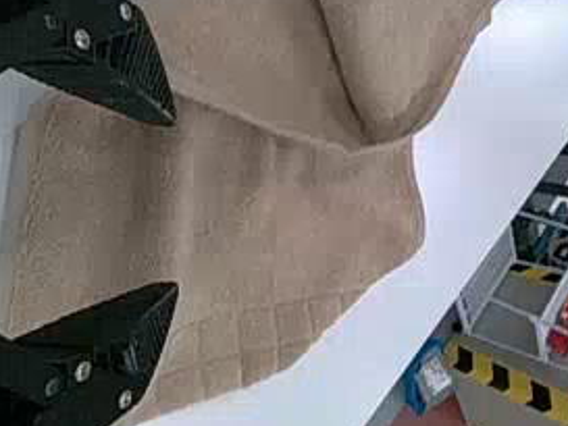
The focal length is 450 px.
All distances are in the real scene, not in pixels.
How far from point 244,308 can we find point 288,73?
0.164m

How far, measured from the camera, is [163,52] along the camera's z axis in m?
0.256

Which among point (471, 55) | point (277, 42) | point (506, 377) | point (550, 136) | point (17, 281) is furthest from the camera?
point (506, 377)

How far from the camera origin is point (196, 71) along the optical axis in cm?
26.8

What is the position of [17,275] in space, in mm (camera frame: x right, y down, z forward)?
(-132, 31, 244)

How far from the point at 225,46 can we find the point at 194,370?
0.205 m

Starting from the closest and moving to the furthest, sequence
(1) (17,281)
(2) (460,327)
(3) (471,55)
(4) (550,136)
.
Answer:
(1) (17,281) < (3) (471,55) < (4) (550,136) < (2) (460,327)

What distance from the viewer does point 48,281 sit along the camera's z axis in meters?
0.254

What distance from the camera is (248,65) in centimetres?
28.6

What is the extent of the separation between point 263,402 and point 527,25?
523mm

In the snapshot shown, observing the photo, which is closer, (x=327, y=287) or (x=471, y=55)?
(x=327, y=287)

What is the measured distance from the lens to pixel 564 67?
61.0cm

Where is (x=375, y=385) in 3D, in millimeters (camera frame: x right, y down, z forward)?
(96, 181, 467)

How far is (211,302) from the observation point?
1.004 feet

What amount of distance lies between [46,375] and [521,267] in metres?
2.650

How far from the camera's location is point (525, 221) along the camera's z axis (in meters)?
2.474

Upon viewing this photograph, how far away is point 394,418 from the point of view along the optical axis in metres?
2.091

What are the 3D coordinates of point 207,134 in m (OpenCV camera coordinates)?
(-0.046, -0.049, 0.284)

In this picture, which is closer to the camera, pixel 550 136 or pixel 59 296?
pixel 59 296

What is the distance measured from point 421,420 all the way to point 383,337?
2125 millimetres

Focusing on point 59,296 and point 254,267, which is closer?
point 59,296

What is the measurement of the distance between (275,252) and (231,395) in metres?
0.119

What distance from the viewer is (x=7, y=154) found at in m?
0.233
